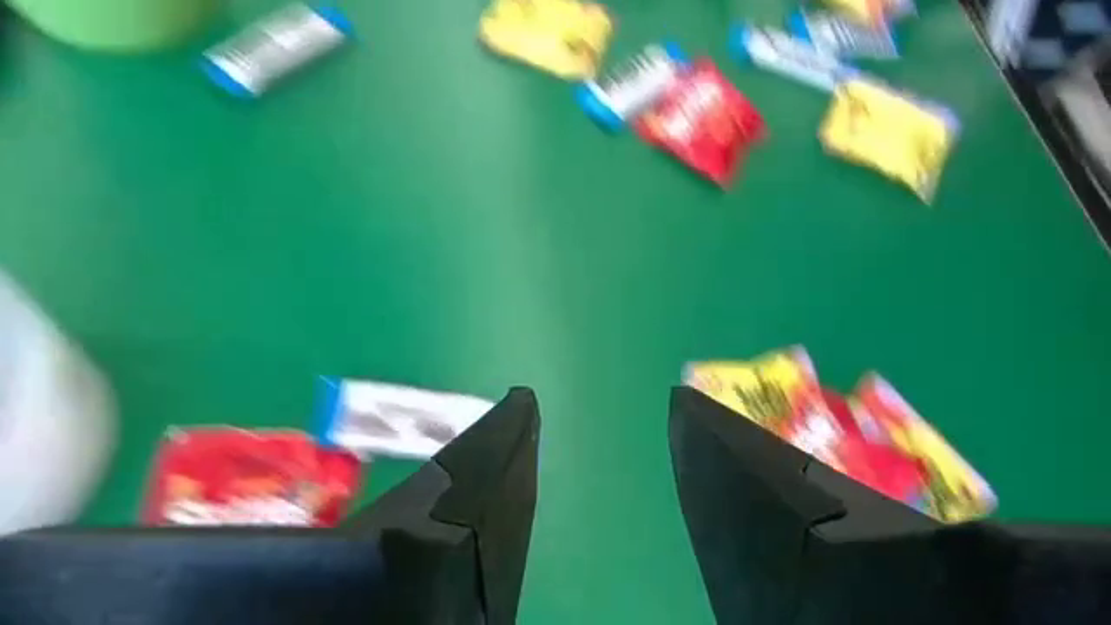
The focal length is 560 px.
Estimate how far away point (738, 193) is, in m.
0.360
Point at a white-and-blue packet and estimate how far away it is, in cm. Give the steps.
Pixel: (400, 417)
Edge pixels: (399, 457), (408, 385)
Span in the image = √((408 − 399)² + (457 − 385)²) = 73 px
Real span ≈ 3.3 cm
Depth = focal length × real span ÷ span in the image = 560 × 3.3 ÷ 73 = 25.3 cm
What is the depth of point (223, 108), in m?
0.331
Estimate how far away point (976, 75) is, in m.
0.453
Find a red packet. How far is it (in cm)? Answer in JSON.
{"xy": [243, 478], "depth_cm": 24.2}
